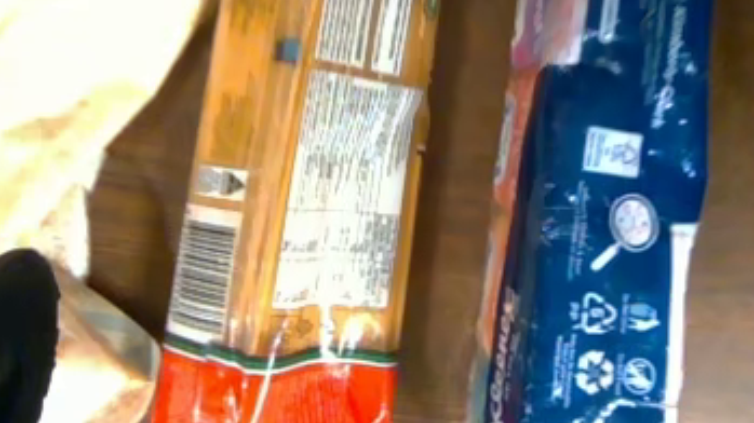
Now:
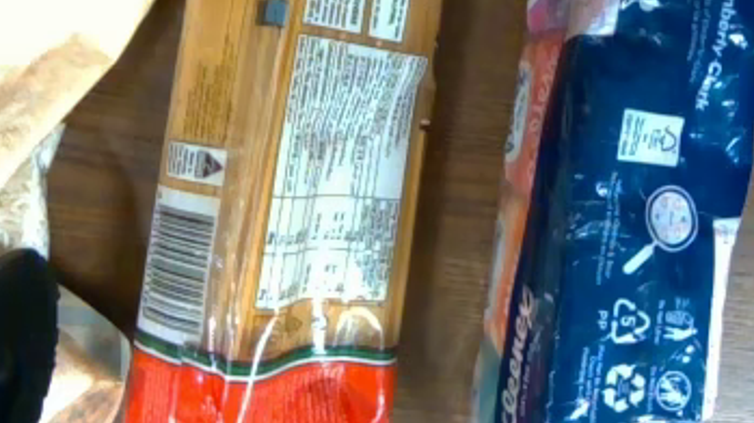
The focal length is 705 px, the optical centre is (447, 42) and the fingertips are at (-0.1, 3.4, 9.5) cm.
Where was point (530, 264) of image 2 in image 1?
[513, 267]
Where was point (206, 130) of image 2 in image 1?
[230, 153]
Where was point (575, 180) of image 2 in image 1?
[547, 188]
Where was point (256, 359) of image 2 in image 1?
[272, 355]
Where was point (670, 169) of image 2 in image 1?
[631, 179]
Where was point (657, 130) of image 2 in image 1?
[619, 145]
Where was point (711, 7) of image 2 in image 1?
[662, 39]
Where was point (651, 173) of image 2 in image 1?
[614, 183]
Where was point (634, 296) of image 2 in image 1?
[601, 290]
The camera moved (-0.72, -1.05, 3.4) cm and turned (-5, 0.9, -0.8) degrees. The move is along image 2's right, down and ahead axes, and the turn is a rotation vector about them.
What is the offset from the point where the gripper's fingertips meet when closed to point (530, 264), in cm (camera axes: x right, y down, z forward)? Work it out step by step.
Match in image 1: (513, 267)
Lens distortion: small
Without the rotation = (513, 267) rotated by (5, -0.9, 0.8) degrees = (498, 201)
Parallax in y = 201 - 264 = -63 px
Pixels from centre = 201 - 42 = 159 px
Depth = (focal length * move down - pixels from centre * move ahead) / parallax = (705 * (-1.05) - 159 * 3.4) / (-63) = (-740.25 - 540.6) / (-63) = -1280.85 / (-63) = 20.3 cm
Right of the camera = (x - centre x) * depth / focal length = (530 - 447) * 20.3 / 705 = 2.4 cm
Down from the camera = (y - centre y) * depth / focal length = (264 - 42) * 20.3 / 705 = 6.4 cm
From the fingertips = (right, down, depth) - fingertips = (2.4, 6.4, 20.3) - (-0.1, 3.4, 9.5) = (2.5, 3.0, 10.8) cm
Between the fingers? no
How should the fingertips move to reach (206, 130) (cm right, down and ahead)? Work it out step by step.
Match in image 1: (230, 153)
Lens distortion: small
Without the rotation = (230, 153) rotated by (5, -0.9, 0.8) degrees = (219, 88)
Parallax in y = 88 - 130 = -42 px
Pixels from centre = 88 - 42 = 46 px
Depth = (focal length * move down - pixels from centre * move ahead) / parallax = (705 * (-1.05) - 46 * 3.4) / (-42) = (-740.25 - 156.4) / (-42) = -896.65 / (-42) = 21.3 cm
Right of the camera = (x - centre x) * depth / focal length = (206 - 447) * 21.3 / 705 = -7.3 cm
Down from the camera = (y - centre y) * depth / focal length = (130 - 42) * 21.3 / 705 = 2.7 cm
From the fingertips = (right, down, depth) - fingertips = (-7.3, 2.7, 21.3) - (-0.1, 3.4, 9.5) = (-7.2, -0.7, 11.8) cm
Between the fingers? no
